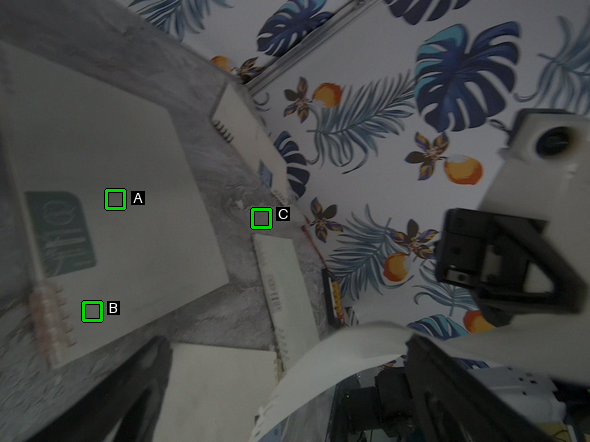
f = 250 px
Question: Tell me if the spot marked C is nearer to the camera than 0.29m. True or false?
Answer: false

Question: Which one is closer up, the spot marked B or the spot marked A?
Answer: the spot marked B

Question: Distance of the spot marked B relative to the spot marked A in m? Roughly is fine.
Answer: 0.11m

